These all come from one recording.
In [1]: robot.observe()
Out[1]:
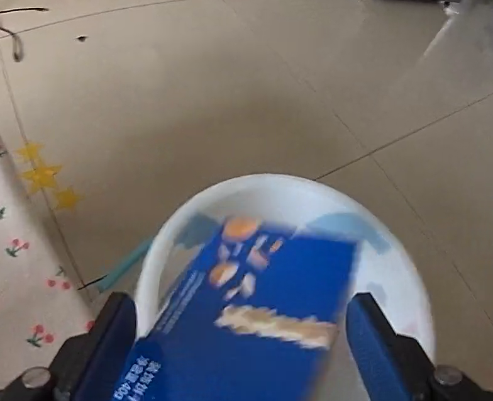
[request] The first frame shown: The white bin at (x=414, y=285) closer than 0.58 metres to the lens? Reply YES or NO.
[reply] YES.
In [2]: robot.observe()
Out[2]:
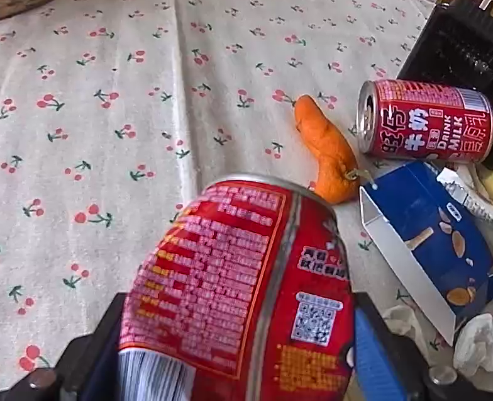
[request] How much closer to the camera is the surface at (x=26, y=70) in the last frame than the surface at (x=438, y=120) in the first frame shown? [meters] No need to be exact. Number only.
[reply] 0.72
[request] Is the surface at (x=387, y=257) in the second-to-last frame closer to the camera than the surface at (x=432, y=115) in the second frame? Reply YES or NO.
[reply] NO.
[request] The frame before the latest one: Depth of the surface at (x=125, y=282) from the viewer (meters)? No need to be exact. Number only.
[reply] 0.49
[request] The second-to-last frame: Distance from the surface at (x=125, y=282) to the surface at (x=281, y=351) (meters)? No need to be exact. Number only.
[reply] 0.43
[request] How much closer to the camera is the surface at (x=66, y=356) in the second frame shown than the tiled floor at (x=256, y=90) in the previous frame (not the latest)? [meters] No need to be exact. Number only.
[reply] 0.69
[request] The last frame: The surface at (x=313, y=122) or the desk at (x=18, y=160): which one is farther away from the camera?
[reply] surface at (x=313, y=122)
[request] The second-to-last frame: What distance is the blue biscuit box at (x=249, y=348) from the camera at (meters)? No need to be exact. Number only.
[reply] 0.11
